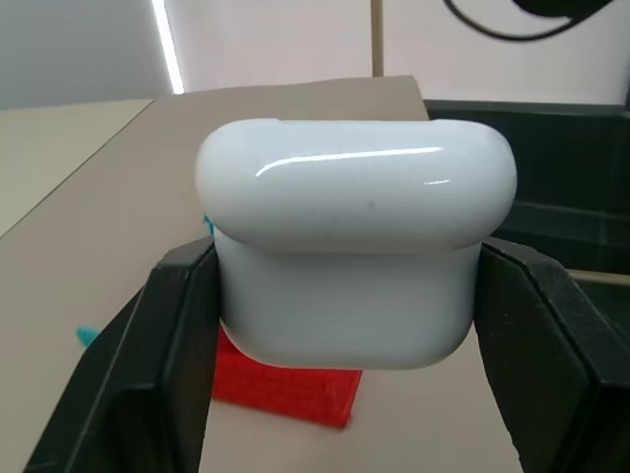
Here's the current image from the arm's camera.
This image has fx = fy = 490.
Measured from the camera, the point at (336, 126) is 79 millimeters away.
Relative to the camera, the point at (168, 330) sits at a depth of 67 millimeters.
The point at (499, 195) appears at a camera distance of 75 millimeters.
